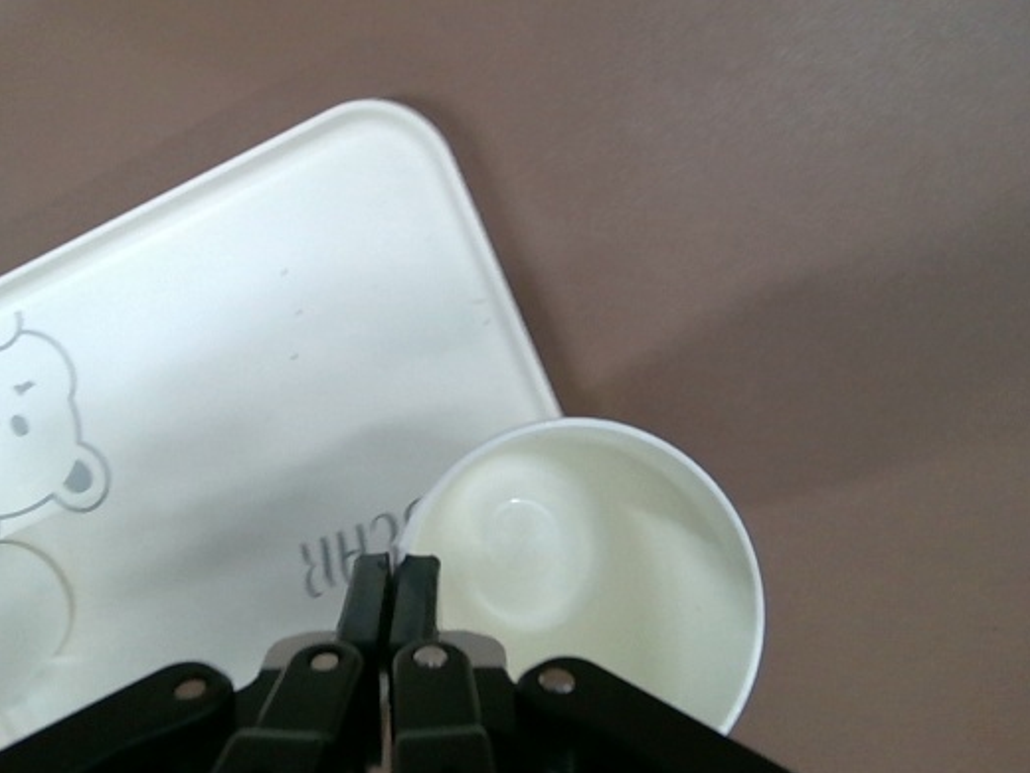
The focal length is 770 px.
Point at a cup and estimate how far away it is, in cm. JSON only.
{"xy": [584, 540], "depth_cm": 21.6}
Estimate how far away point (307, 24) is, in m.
0.29
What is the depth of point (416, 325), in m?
0.29
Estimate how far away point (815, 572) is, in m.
0.28
